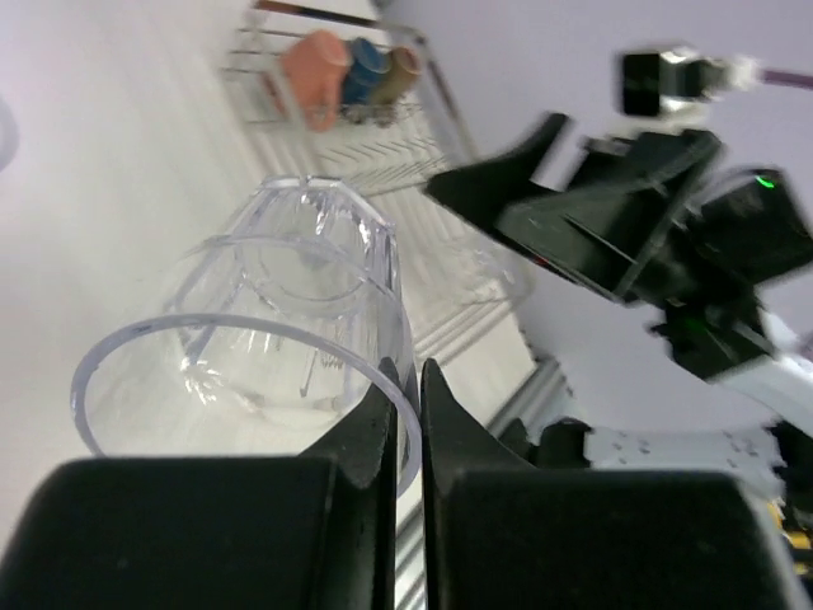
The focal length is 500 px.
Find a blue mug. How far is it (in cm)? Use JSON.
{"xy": [371, 64], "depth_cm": 58.4}
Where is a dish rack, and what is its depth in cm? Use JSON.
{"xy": [461, 280], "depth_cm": 78.3}
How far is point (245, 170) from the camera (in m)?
0.54
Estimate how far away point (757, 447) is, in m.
0.51
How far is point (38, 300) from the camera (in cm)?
36.5
